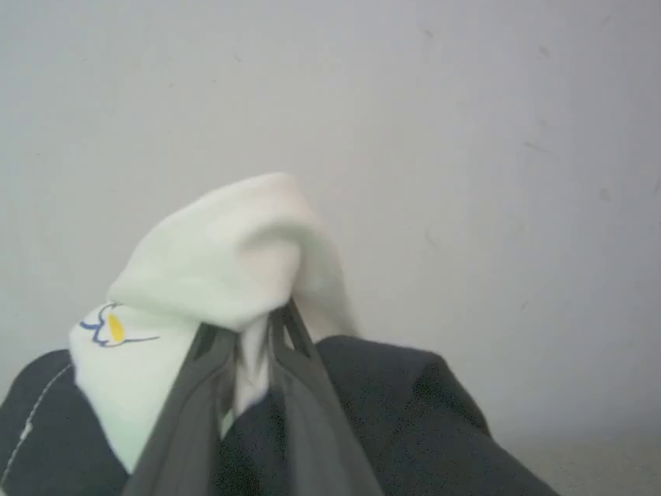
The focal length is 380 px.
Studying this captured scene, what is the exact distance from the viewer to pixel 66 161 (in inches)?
15.55

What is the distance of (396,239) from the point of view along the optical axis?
45.8 centimetres

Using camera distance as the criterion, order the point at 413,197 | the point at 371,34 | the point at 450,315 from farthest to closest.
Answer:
the point at 450,315 → the point at 413,197 → the point at 371,34

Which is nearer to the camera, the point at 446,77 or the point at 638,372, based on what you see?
the point at 446,77

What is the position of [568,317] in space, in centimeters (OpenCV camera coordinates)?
(28.6, 8.5, 51.0)

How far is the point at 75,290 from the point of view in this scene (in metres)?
0.444

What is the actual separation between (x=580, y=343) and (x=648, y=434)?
8.01 inches

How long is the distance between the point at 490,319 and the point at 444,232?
0.131 meters

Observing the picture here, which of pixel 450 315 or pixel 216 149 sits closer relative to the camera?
pixel 216 149

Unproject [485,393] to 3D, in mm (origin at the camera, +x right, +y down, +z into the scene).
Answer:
(201, 193, 539)

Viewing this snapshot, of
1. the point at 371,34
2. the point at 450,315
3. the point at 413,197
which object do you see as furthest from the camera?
the point at 450,315

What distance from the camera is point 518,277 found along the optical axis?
0.486m

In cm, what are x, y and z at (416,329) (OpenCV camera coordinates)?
(10.5, 10.3, 50.0)

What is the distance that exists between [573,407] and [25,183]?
76.2 cm

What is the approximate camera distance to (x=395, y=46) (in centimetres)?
38.9

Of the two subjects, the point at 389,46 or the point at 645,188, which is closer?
the point at 389,46

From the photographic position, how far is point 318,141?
41.6 cm

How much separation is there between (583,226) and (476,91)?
0.198 m

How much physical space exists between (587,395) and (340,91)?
1.671 ft

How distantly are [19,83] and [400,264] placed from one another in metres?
0.477

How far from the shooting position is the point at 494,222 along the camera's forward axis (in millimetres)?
461

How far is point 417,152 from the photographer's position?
0.429 meters

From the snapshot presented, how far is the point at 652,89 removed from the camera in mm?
427
